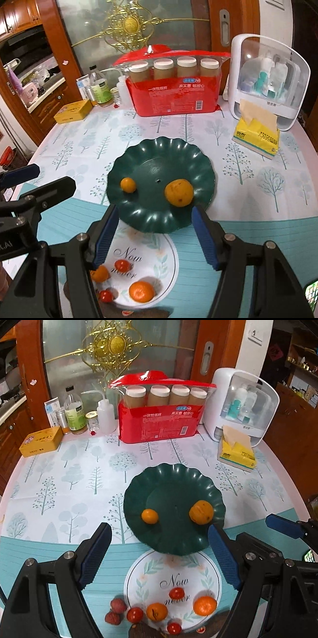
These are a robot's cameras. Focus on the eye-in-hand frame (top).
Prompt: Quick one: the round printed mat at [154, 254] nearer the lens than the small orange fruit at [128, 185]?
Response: Yes.

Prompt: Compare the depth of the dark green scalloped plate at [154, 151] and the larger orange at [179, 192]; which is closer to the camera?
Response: The larger orange.

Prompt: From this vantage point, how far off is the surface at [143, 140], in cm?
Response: 38.8 cm.

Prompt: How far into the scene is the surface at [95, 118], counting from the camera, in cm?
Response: 55.4 cm.

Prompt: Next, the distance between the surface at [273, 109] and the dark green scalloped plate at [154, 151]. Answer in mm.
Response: 376 mm.

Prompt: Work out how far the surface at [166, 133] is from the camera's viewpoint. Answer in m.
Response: 0.435 m.

